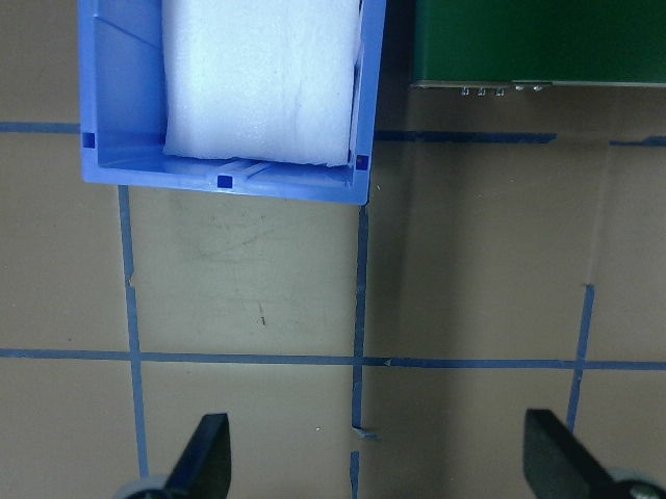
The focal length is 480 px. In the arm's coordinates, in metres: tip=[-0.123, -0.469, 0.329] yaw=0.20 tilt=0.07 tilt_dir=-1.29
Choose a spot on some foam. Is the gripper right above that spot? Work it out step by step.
Foam: at (260, 70)
Going straight down, the gripper lands at: (348, 246)
Error right in the picture ≈ -0.075 m
Error up in the picture ≈ 0.165 m
Picture right, in the arm's axes = (cos(yaw), sin(yaw)) = (cos(0.20), sin(0.20)) = (0.980, 0.199)
Picture up, in the arm's axes = (-sin(yaw), cos(yaw)) = (-0.199, 0.980)
Move = error right × picture right + error up × picture up = -0.075 × (0.980, 0.199) + 0.165 × (-0.199, 0.980) = (-0.106, 0.147) m
Target = tip + move = (-0.123, -0.469) + (-0.106, 0.147) = (-0.229, -0.322) m
Distance to move = √((-0.106)² + 0.147²) = 0.181 m
Lined up (within 0.02 m)? 0.181 ≥ 0.02, so no
